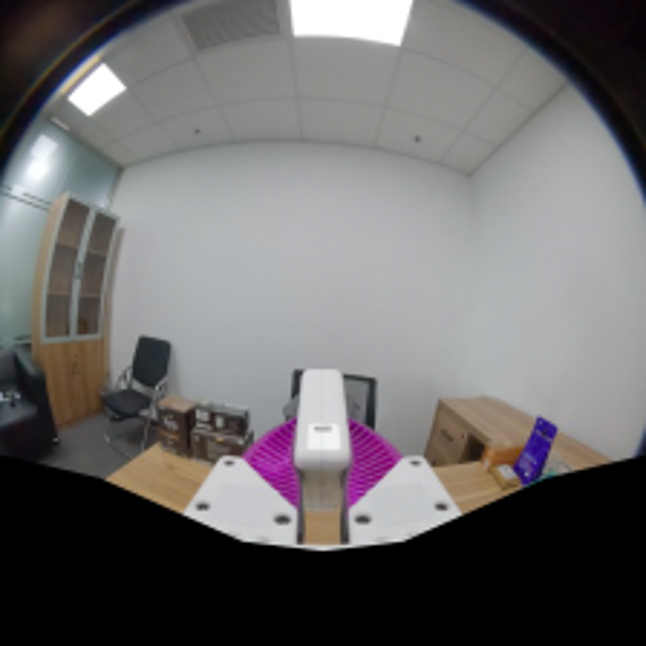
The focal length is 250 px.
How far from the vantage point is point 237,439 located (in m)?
0.513

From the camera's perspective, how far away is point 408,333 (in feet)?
5.481

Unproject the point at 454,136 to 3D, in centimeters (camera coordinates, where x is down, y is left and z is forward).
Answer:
(-134.2, -94.8, 124.8)

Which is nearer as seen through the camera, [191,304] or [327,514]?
[327,514]

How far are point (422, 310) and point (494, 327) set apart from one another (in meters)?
0.548

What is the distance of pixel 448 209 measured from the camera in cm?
166.3

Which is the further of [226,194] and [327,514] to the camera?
[226,194]

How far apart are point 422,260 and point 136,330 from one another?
90.65 inches

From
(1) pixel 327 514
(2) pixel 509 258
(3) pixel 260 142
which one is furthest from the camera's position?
(3) pixel 260 142

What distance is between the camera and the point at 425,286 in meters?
1.670

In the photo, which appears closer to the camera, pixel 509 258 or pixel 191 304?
pixel 509 258

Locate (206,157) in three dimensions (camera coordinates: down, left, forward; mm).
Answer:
(-1412, 1004, 1633)

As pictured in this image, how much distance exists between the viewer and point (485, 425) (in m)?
0.901

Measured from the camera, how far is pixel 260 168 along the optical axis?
1.639 m

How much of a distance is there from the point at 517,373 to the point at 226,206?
2.278 meters

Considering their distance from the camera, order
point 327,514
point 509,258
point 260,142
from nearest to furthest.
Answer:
point 327,514 < point 509,258 < point 260,142

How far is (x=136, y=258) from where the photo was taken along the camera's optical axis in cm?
165.2

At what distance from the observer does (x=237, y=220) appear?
1.646 m

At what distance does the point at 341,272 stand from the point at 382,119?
1.169 metres

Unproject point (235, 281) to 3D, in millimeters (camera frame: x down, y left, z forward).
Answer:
(-282, 610, 1654)

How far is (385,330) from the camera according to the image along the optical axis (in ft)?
5.472

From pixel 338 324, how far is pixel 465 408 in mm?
958

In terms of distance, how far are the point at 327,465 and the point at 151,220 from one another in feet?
7.649
